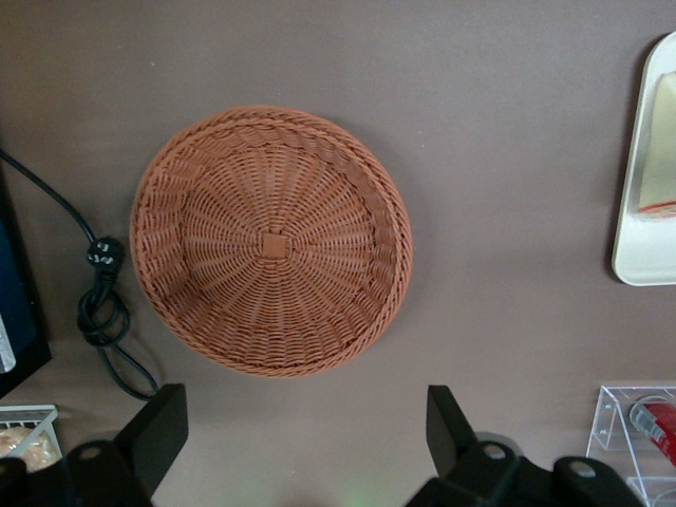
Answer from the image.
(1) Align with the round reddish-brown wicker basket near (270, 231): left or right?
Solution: Left.
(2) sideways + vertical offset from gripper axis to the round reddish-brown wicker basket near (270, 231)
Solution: Left by 2.5 inches; up by 1.3 inches.
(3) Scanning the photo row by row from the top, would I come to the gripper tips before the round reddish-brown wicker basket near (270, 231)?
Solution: No.
